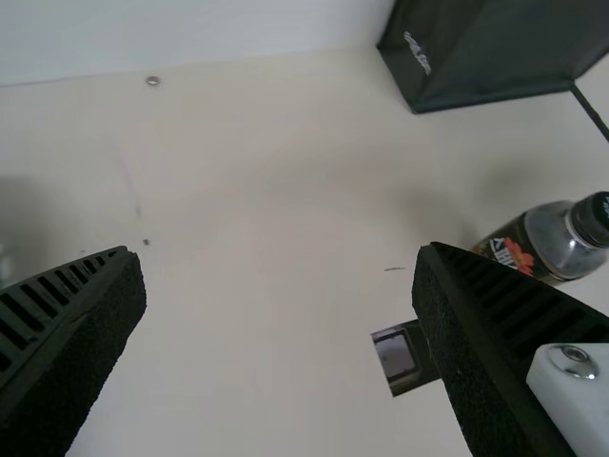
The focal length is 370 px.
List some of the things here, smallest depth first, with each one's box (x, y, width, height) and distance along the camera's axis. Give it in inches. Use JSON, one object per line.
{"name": "plastic bottle", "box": [473, 191, 136, 93], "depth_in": 11.4}
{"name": "small black device", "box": [372, 320, 68, 77], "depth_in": 14.5}
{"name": "black bag", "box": [378, 0, 231, 112], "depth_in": 16.6}

